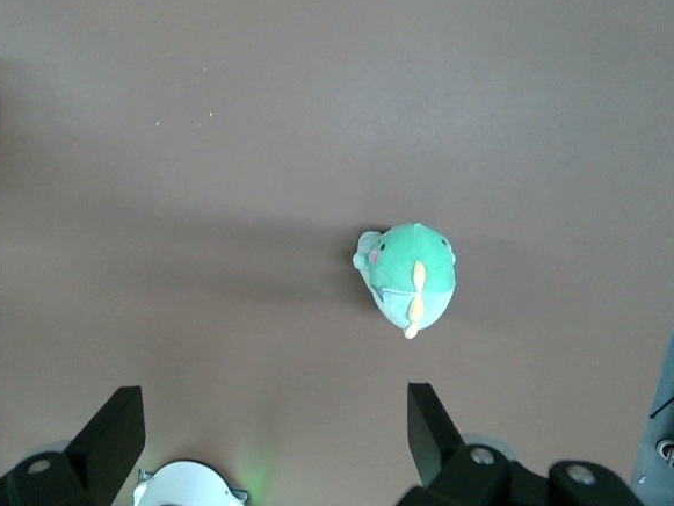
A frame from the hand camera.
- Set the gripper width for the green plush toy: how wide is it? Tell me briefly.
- The green plush toy: about 99mm.
